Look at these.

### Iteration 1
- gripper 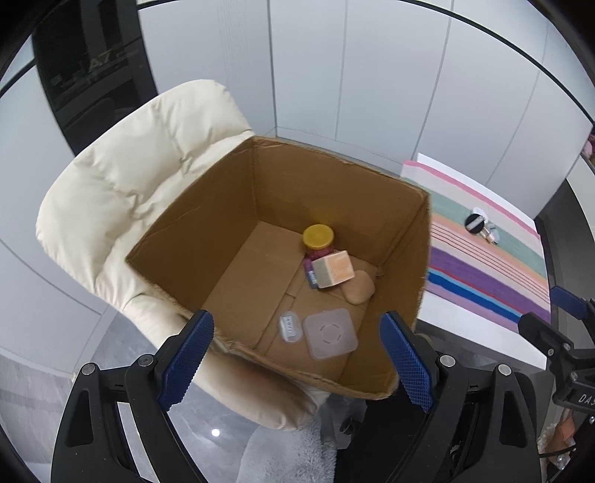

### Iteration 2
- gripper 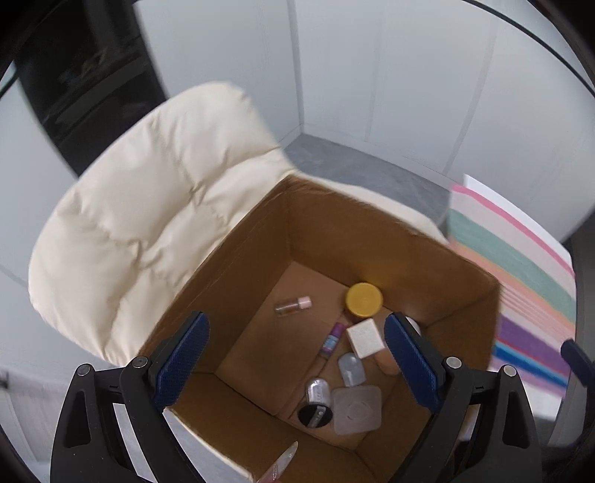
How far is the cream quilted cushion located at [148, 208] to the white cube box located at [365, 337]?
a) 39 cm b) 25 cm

a) 39 cm

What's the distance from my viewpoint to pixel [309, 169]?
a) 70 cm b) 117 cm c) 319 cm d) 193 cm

b) 117 cm

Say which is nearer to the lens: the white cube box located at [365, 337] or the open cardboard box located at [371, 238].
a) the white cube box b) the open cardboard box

b) the open cardboard box

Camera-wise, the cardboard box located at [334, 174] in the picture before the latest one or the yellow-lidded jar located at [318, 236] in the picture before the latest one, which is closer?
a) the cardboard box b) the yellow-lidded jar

a) the cardboard box

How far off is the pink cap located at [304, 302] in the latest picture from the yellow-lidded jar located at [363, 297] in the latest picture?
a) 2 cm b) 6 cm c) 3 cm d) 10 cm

d) 10 cm

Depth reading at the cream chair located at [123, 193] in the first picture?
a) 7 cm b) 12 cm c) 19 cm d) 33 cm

d) 33 cm

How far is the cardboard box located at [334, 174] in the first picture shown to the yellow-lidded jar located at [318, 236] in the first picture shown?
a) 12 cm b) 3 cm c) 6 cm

a) 12 cm

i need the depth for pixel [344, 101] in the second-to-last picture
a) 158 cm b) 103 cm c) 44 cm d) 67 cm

b) 103 cm

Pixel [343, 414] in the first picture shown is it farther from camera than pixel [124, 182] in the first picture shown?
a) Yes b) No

a) Yes

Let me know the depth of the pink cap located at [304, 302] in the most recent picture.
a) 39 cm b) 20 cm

a) 39 cm

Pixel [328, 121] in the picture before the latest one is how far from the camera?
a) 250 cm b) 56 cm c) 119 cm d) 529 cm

c) 119 cm

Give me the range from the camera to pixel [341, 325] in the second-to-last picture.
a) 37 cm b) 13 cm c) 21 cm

a) 37 cm

